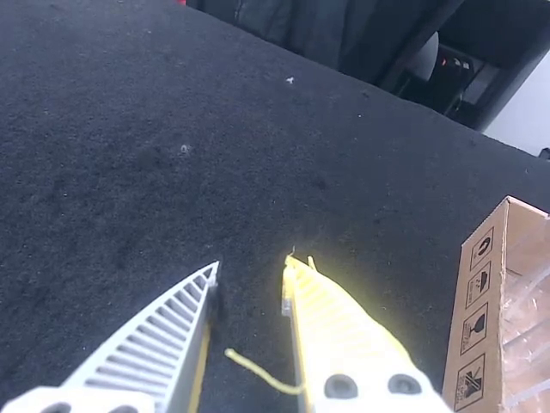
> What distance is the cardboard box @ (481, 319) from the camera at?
~0.212 m.
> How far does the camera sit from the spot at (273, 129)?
~0.347 m.
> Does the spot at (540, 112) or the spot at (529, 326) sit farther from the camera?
The spot at (540, 112).
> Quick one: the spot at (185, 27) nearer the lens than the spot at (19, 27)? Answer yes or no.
No.
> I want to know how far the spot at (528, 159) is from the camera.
~0.409 m.
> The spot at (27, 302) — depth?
~0.200 m.
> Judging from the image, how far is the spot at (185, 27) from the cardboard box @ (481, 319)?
~0.411 m.
